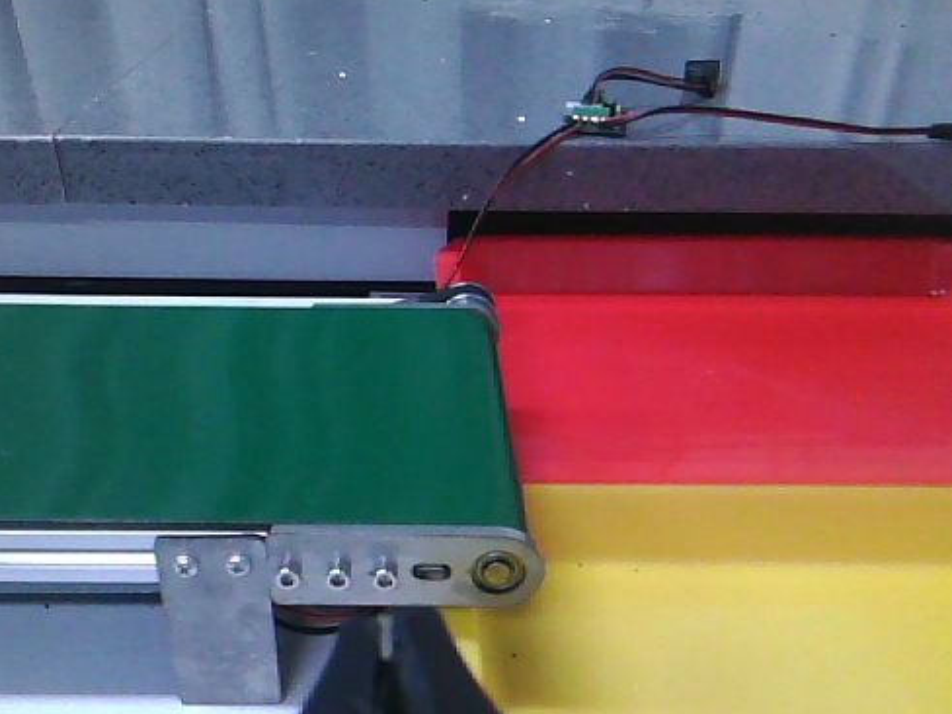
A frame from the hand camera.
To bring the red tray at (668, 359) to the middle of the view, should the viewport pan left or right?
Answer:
Right
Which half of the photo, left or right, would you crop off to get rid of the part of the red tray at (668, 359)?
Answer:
Right
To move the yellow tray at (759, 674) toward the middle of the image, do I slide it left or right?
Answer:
Left
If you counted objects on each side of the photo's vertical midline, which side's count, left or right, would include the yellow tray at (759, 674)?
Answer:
Right
